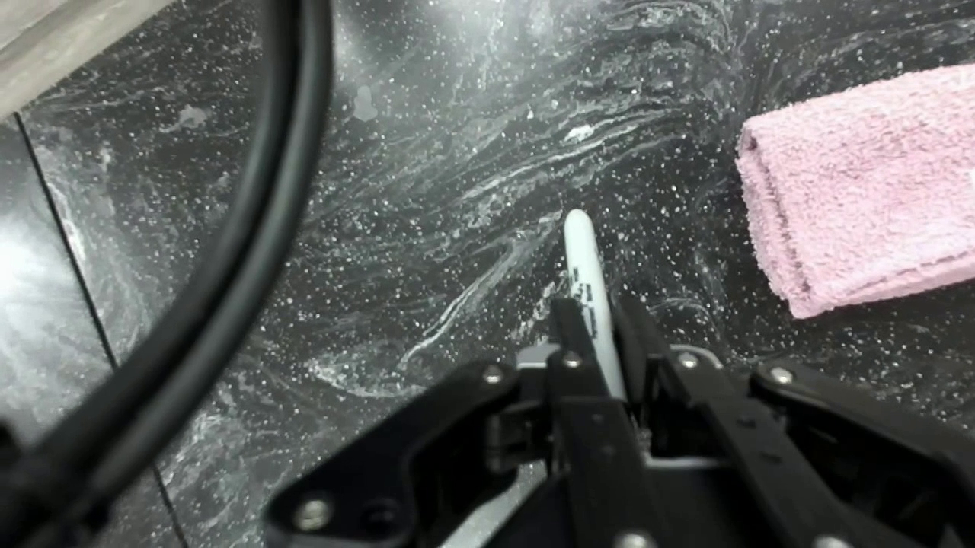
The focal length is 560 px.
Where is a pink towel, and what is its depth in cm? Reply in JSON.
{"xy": [858, 158], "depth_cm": 20.0}
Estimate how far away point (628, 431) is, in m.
0.095
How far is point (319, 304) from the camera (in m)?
0.274
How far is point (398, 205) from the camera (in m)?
0.263
